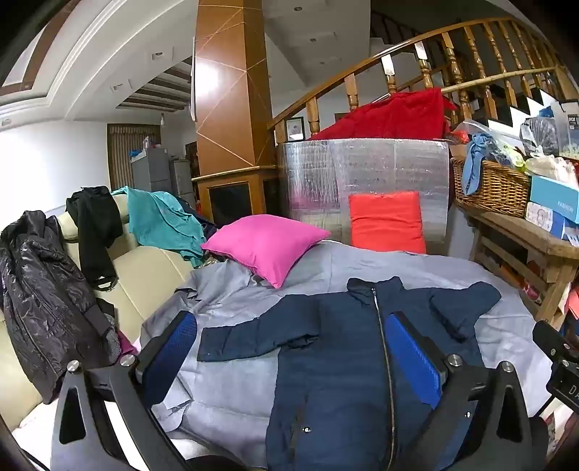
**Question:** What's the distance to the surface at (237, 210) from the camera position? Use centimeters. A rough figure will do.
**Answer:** The surface at (237, 210) appears at a camera distance of 123cm.

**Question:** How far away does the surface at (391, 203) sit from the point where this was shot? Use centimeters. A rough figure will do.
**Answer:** The distance from the camera to the surface at (391, 203) is 109cm.

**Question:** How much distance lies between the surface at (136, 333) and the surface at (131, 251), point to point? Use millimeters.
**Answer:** The direct distance between the surface at (136, 333) and the surface at (131, 251) works out to 331mm.

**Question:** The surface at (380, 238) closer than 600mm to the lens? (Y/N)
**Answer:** N

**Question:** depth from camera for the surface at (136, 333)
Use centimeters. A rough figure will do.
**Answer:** Relative to the camera, the surface at (136, 333) sits at a depth of 53cm.

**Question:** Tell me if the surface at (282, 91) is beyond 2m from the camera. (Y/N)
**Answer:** Y

